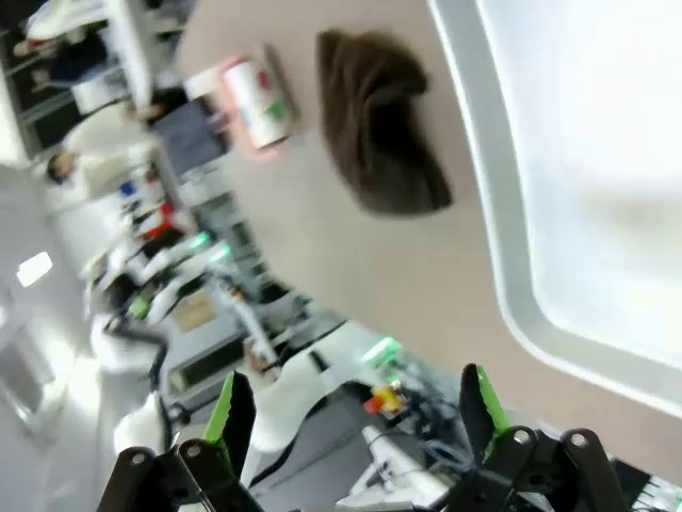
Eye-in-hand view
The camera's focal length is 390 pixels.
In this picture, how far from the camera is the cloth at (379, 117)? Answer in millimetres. 271 mm, roughly.
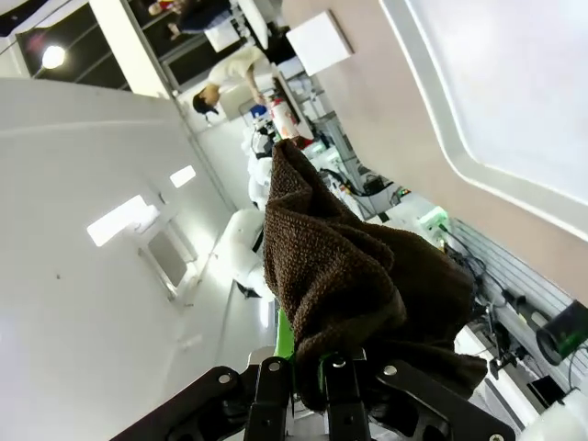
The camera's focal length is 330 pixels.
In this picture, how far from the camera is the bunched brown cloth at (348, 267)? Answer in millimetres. 113 mm, roughly.
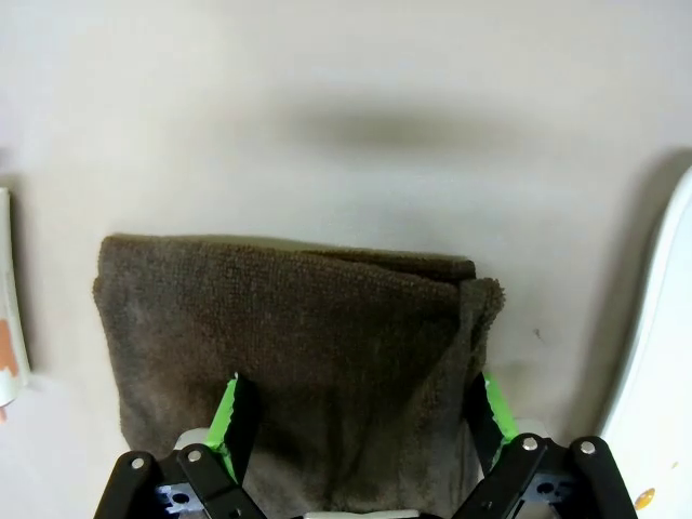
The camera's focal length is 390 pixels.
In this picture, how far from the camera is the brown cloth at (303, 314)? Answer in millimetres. 126 mm, roughly.
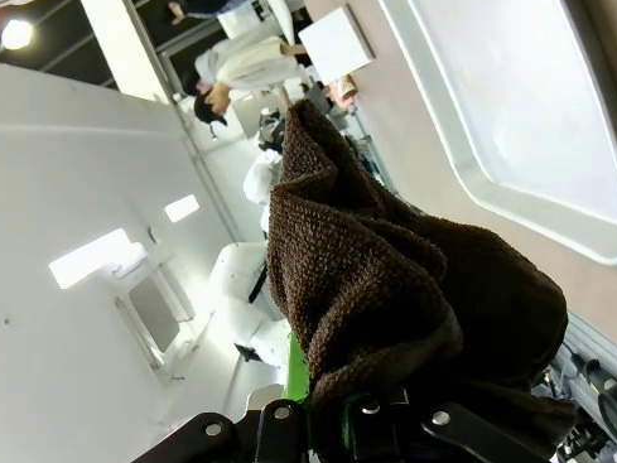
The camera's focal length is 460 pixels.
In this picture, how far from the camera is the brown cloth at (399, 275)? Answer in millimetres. 108 mm, roughly.
